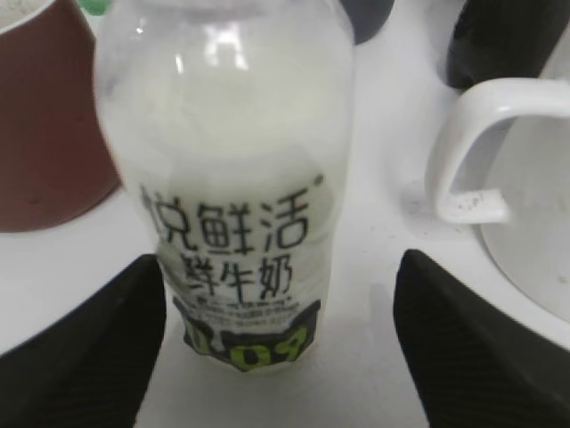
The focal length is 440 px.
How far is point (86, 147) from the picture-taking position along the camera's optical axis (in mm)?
166

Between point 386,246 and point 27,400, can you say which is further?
point 386,246

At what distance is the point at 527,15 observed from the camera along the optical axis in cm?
21.0

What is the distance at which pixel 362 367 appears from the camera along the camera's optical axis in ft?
0.482

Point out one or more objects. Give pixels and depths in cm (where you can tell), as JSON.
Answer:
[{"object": "white mug", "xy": [525, 224], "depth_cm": 16.4}, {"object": "milk", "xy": [227, 170]}]

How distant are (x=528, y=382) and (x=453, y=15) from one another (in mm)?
303

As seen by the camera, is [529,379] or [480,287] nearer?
[529,379]

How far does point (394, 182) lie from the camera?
7.98 inches

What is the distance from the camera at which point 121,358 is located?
0.304ft

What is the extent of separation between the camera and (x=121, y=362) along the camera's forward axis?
0.304 ft

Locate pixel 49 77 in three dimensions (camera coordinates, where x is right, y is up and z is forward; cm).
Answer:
(-7.8, 4.0, 14.5)

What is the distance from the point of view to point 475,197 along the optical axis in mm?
160

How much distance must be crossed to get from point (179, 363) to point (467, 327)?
0.102 meters

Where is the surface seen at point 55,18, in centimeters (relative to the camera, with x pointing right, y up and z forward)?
(-7.2, 5.6, 13.8)

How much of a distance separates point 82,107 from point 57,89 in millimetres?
10

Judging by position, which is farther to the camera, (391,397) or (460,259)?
(460,259)

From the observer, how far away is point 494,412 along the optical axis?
0.232 feet

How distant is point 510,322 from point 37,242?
17.6 centimetres
